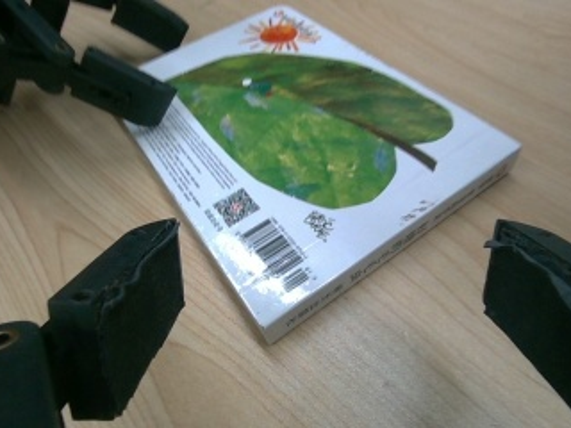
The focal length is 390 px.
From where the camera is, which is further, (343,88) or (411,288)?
(343,88)

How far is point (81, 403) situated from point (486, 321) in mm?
124

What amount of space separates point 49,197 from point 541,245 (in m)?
0.203

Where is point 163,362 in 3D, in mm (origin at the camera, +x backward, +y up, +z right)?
(-137, -53, -43)

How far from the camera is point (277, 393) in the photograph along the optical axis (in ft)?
0.418

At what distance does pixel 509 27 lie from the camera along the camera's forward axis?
23.0 centimetres

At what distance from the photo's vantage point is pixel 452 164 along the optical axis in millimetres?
157

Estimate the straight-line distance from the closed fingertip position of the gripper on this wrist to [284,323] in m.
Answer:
0.039

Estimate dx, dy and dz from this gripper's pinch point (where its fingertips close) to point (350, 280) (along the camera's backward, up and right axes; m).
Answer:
(-0.030, -0.016, 0.011)

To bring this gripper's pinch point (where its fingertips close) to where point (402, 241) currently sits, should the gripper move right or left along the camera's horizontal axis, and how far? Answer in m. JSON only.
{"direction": "right", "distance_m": 0.032}

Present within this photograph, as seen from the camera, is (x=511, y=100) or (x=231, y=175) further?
(x=511, y=100)

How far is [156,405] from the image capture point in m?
0.130

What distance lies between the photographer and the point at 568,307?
0.215 ft

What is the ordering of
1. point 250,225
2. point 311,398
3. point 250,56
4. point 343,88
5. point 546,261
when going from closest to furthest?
point 546,261 < point 311,398 < point 250,225 < point 343,88 < point 250,56

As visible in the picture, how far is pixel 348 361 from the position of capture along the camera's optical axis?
5.13 inches

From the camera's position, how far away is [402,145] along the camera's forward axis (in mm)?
165

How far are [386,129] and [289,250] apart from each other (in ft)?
0.240

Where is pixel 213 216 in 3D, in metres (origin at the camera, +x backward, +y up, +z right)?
(-0.157, -0.001, -0.029)

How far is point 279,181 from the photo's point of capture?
6.37 inches

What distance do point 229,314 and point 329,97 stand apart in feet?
0.368

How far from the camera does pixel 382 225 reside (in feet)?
0.474

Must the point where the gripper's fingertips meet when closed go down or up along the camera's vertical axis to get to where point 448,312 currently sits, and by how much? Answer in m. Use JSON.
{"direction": "down", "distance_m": 0.027}

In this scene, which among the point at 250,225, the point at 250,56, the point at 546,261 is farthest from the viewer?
the point at 250,56

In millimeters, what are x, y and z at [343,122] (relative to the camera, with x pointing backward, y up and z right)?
(-177, 42, 27)

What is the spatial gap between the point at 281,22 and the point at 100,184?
5.65 inches

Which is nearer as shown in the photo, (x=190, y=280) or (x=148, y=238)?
(x=148, y=238)

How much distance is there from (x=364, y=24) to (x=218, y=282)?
19.5 centimetres
